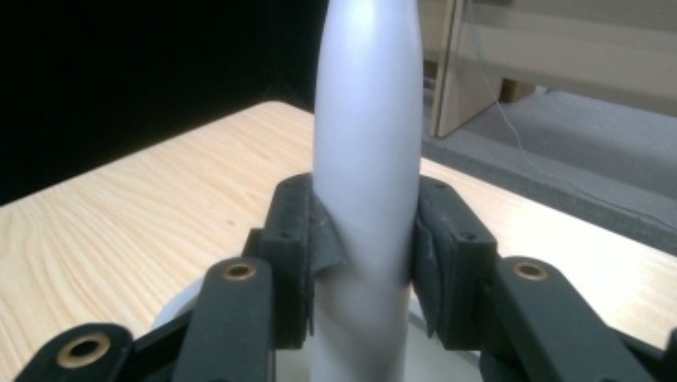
Query: Please report the distance between the lens and the toothbrush near 367,162.
Result: The camera is separated from the toothbrush near 367,162 by 8.7 cm.
Query: Please report the distance between the lens and the surface at 676,234.
Result: The camera is separated from the surface at 676,234 by 143.7 cm.
Query: Please report the distance between the lens and the surface at 604,313.
Result: The camera is separated from the surface at 604,313 by 28.0 cm.
Query: Please report the distance between the lens and the surface at 659,311.
Result: The camera is separated from the surface at 659,311 by 28.2 cm.
Query: Please report the distance between the lens and the surface at 401,78.
Result: The camera is separated from the surface at 401,78 by 8.7 cm.
Query: Please report the distance between the lens and the surface at 499,281.
Result: The camera is separated from the surface at 499,281 by 6.9 cm.
Query: From the surface at 552,162, how far is the toothbrush near 367,162?
Result: The 3D distance between the surface at 552,162 and the toothbrush near 367,162 comes to 196.3 cm.
Query: Distance of the surface at 552,162 from camera < 80 cm?
Result: no
